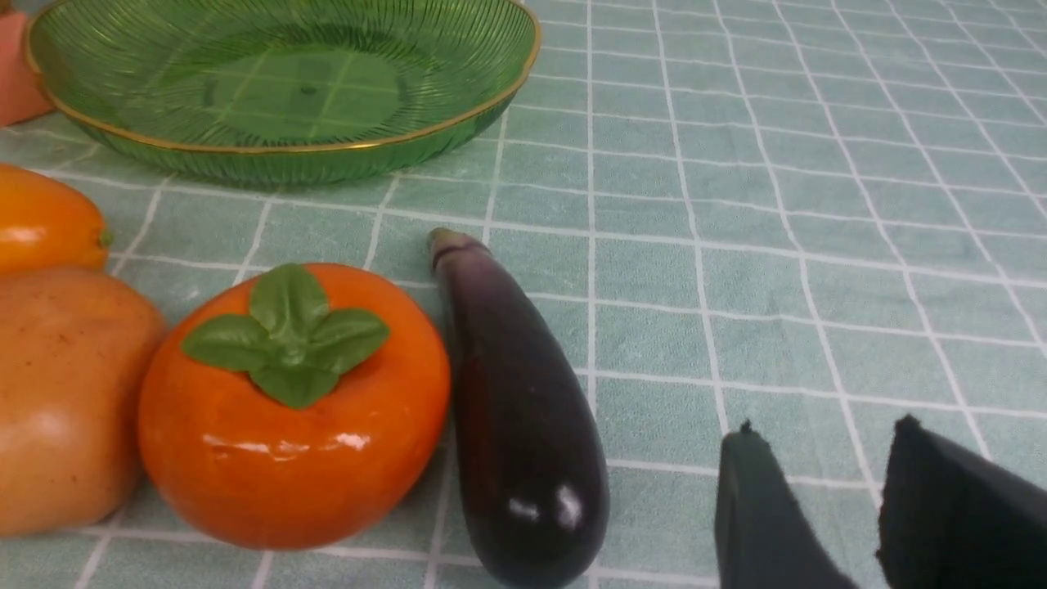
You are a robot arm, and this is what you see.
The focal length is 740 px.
Input: If this photo were printed on thin paper and held up to a light, would the eggplant at <532, 465> look to the right or left of the persimmon at <296, 399> when seen from the front?
Output: right
Input: If a line-scan sensor read this frame column by column starting from the left edge, which would it capture first, the persimmon at <296, 399> or the eggplant at <532, 465>?
Output: the persimmon
